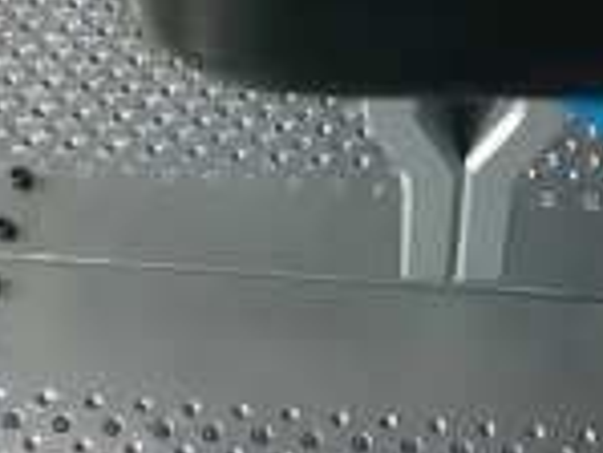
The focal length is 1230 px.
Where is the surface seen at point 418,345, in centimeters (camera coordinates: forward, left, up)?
(52.1, -5.0, -5.1)

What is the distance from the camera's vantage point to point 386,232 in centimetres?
56.0

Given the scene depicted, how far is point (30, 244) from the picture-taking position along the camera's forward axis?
0.559m

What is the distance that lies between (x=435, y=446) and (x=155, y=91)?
0.238 metres

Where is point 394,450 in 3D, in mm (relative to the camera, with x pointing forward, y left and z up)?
(490, -37, -89)

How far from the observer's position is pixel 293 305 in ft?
1.755

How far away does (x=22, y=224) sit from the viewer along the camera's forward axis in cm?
56.7

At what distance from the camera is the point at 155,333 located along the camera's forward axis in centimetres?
52.7

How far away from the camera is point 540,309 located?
53.2 cm

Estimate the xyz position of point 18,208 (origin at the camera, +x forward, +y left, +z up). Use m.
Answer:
(0.572, 0.130, 0.009)

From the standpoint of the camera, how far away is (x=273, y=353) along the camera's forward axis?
0.520 m

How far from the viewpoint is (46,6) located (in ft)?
2.165

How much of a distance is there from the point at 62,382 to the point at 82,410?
17 millimetres

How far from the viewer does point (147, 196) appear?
0.576 meters

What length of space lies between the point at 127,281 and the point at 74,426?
0.073m
